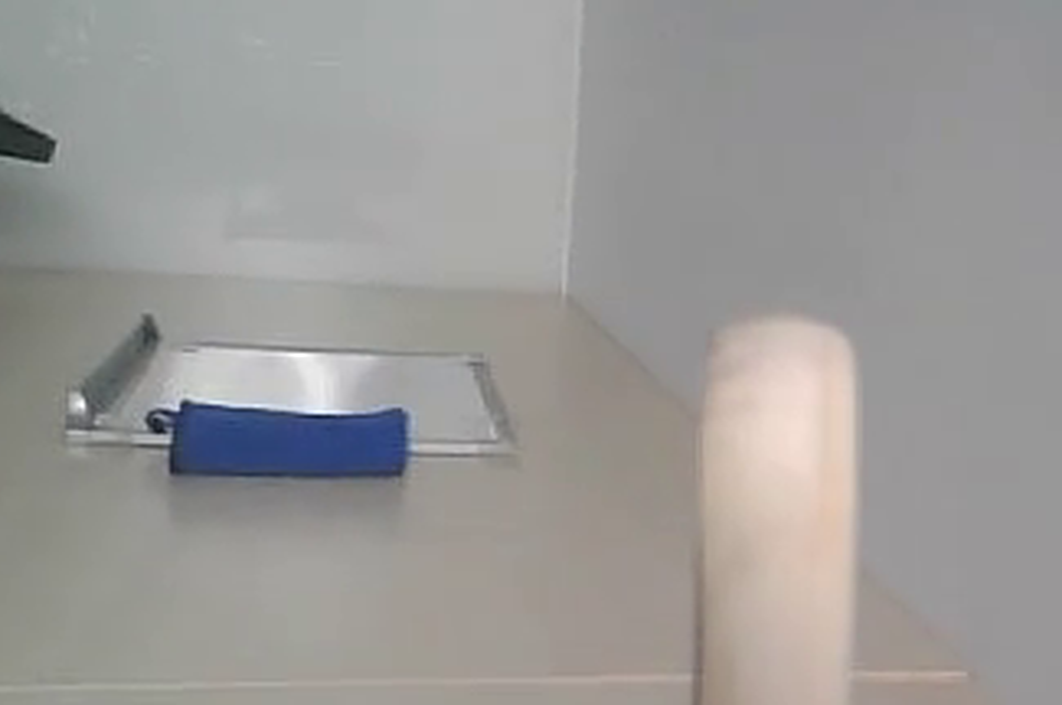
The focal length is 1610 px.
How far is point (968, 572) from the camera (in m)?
0.791
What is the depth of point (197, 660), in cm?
72.1
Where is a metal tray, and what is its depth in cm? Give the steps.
Pixel: (449, 396)
Edge pixels: (83, 379), (498, 394)
Span in pixels = √((498 − 83)² + (394 − 379)²) = 415 px
Physical span ≈ 32.8 cm
Depth = focal length × physical span ÷ span in pixels = 1610 × 32.8 ÷ 415 = 127.2 cm
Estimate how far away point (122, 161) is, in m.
1.915
